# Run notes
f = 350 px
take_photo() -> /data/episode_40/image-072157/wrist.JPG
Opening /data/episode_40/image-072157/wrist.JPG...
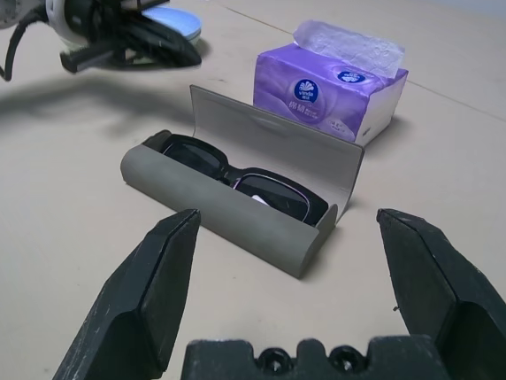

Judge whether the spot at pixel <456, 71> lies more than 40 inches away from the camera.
No.

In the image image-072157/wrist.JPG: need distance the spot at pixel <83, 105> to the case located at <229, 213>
8.9 inches.

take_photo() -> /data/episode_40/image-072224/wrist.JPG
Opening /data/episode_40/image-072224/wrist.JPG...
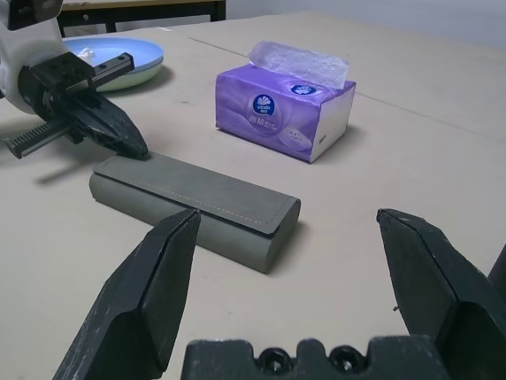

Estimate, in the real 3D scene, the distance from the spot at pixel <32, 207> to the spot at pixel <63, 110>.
3.2 inches.

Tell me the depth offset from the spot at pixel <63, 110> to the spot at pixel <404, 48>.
20.5 inches.

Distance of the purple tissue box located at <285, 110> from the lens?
12.9 inches.

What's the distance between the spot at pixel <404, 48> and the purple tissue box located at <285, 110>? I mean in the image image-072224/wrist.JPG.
24.4 inches.

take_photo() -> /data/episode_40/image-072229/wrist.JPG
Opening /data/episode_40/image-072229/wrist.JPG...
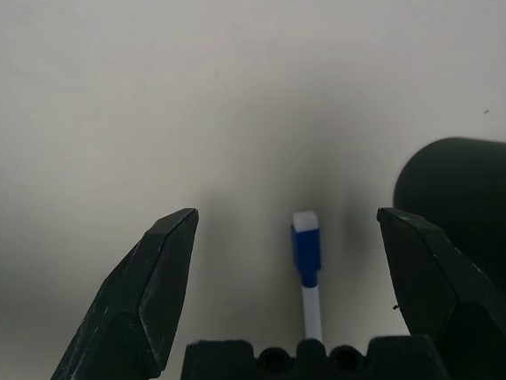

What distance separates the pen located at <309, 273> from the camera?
6.9 inches.

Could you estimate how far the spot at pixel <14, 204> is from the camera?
6.1 inches.

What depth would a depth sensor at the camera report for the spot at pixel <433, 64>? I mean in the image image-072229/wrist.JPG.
6.4 inches.

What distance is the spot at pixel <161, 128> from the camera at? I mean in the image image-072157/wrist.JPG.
13.0 inches.

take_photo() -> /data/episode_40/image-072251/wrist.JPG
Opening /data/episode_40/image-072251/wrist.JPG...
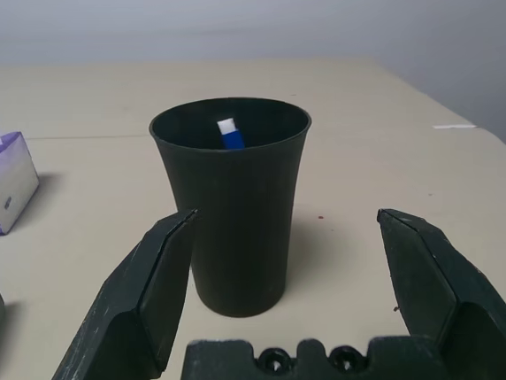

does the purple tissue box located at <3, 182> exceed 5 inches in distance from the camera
Yes.

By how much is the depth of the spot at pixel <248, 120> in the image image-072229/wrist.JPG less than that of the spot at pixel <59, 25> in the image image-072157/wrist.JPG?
5.6 inches.

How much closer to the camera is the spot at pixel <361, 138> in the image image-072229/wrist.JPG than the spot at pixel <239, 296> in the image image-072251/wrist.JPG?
1.4 inches.

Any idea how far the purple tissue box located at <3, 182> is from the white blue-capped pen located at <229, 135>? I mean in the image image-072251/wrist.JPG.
8.6 inches.

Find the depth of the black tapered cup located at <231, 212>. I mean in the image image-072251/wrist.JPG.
6.6 inches.

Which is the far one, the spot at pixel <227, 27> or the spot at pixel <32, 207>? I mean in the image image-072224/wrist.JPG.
The spot at pixel <227, 27>.

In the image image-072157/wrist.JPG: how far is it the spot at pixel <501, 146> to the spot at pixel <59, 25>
17.2 inches.

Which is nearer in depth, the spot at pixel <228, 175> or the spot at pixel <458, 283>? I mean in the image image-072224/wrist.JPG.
The spot at pixel <458, 283>.

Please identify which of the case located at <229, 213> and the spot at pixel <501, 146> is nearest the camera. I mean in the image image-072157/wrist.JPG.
The case located at <229, 213>.

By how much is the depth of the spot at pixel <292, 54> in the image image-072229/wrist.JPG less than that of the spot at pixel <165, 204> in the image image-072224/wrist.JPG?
3.6 inches.

